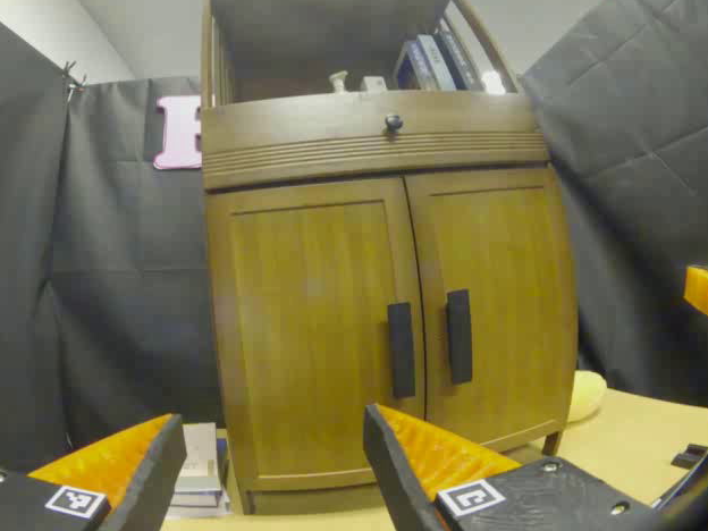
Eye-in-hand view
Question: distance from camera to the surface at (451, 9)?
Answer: Estimated at 68.0 cm.

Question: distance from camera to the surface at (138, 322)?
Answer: Estimated at 87.9 cm.

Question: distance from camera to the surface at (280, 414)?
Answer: Estimated at 47.4 cm.

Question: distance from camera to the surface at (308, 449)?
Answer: Estimated at 47.7 cm.

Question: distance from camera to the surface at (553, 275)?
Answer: Estimated at 54.4 cm.

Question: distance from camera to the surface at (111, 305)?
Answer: Estimated at 84.9 cm.

